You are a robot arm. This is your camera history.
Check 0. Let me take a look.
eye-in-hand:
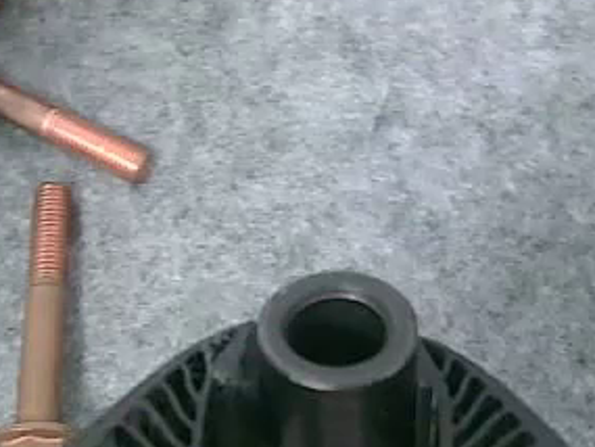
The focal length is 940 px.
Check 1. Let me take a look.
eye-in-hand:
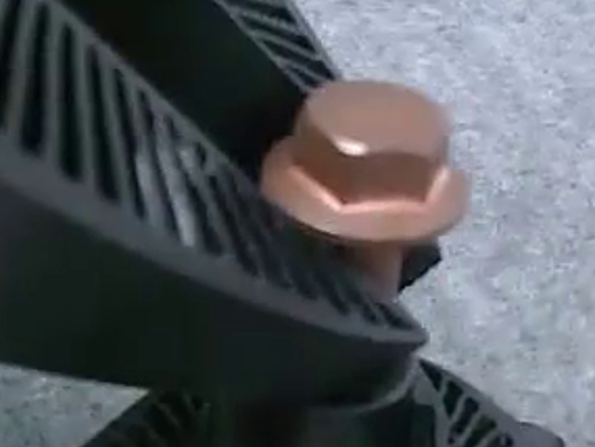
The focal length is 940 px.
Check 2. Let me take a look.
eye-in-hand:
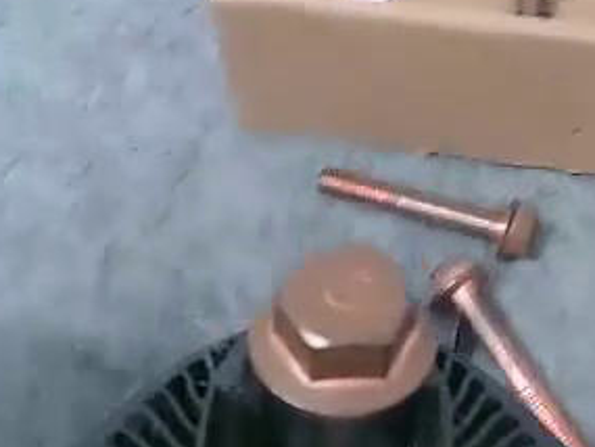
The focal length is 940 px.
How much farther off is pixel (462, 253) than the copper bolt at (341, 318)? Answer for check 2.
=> By about 19.3 centimeters.
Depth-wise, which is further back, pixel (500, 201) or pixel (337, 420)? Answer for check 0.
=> My answer is pixel (500, 201).
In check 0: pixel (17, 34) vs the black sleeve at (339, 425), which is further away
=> That would be pixel (17, 34).
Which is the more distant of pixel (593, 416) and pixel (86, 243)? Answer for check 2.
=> Pixel (86, 243).
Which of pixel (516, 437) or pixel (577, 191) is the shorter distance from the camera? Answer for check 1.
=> Pixel (516, 437) sits closer.
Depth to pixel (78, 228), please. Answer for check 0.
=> Depth: 25.6 centimeters.
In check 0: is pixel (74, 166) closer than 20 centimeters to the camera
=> No.
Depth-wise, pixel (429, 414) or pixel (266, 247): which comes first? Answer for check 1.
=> That would be pixel (266, 247).
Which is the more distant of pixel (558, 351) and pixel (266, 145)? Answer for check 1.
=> I'd go with pixel (558, 351).
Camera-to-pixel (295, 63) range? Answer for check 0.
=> 26.6 centimeters from the camera.
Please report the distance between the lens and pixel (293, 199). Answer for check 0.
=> Around 25.1 centimeters.
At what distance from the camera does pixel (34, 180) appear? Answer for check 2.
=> About 33.9 centimeters from the camera.
